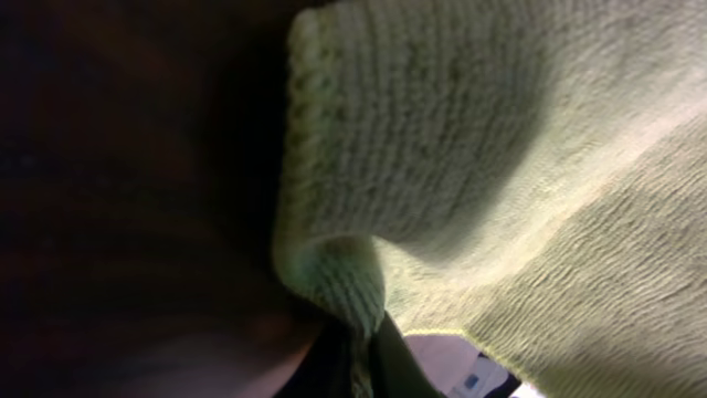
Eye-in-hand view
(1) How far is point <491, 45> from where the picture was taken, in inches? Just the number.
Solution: 2.7
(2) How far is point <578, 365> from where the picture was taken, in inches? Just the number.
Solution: 5.7
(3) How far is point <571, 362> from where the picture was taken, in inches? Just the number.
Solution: 5.7
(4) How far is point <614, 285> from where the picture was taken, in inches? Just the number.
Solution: 5.2
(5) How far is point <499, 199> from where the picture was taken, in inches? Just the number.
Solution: 3.9
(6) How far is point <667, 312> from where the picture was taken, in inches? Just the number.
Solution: 5.3
